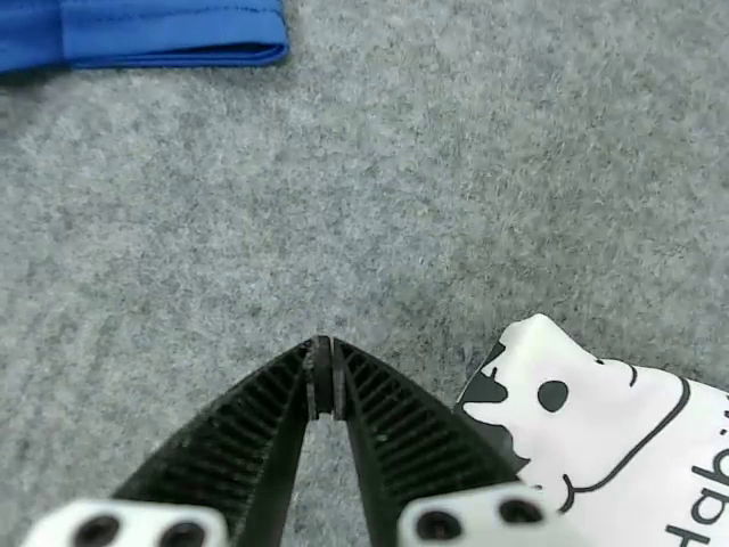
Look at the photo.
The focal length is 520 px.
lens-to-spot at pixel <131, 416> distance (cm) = 16.6
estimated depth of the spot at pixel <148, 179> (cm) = 17.1
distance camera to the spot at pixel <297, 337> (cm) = 17.4
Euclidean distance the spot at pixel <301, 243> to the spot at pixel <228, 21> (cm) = 7.3
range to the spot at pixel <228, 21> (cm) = 16.1
